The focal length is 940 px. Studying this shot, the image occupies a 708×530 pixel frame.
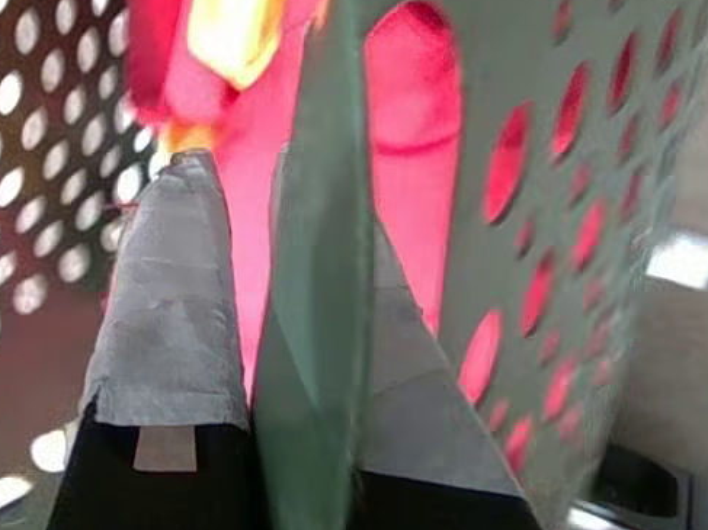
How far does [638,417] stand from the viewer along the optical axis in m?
0.716

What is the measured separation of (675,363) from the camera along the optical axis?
2.303ft

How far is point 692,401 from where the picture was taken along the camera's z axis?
704 mm

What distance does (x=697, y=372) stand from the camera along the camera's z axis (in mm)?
698
